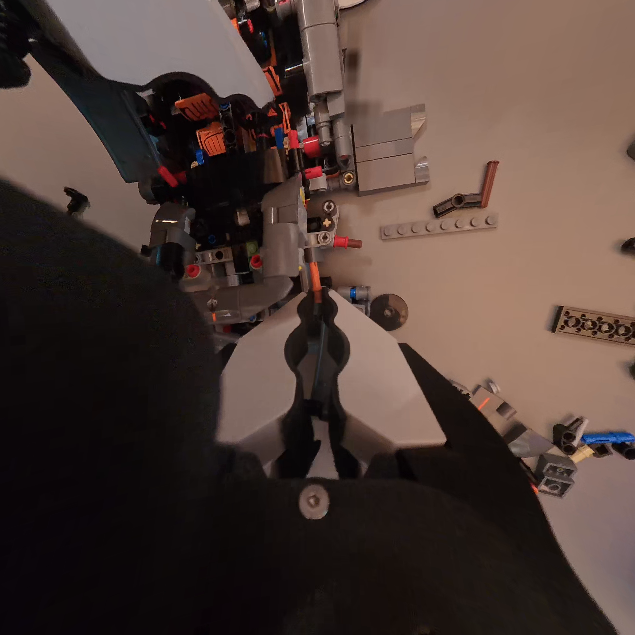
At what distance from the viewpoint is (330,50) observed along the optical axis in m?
0.114

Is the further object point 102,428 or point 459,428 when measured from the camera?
point 459,428

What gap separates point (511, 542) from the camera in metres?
0.048

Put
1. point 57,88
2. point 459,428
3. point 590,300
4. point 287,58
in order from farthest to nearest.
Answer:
point 57,88 → point 590,300 → point 287,58 → point 459,428

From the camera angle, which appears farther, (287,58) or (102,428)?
(287,58)

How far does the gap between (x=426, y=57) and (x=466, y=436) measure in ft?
0.633

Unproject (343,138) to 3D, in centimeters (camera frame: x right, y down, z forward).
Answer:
(1.2, -8.5, 12.6)

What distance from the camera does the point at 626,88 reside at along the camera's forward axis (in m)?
0.133

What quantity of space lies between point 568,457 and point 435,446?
16.9cm

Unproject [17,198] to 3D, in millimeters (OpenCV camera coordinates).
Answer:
(-36, -14, 32)

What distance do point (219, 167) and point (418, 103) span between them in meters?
0.118

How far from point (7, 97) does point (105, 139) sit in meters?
0.168

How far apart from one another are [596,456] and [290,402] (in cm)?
20.0

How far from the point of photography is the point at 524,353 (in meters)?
0.160

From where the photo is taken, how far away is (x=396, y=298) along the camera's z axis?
168 mm

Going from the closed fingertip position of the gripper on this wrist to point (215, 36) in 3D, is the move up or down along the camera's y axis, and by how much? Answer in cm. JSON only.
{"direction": "up", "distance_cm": 7.2}

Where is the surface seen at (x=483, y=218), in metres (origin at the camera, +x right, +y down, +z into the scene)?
(0.094, -0.056, 0.151)

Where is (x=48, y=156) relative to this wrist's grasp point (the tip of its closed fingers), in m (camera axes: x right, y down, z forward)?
(-0.203, -0.106, 0.049)

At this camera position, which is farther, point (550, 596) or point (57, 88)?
point (57, 88)

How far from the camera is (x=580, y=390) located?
0.515ft

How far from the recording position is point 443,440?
0.064 m

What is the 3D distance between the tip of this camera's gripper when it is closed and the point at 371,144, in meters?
0.089

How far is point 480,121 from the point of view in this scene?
0.147 meters

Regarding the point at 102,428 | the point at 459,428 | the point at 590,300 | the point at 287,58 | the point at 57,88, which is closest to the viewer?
the point at 102,428

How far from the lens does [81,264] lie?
0.095 feet

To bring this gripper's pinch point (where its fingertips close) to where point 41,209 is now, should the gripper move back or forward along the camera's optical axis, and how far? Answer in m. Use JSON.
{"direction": "back", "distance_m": 0.119}

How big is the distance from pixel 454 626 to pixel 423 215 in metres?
0.167
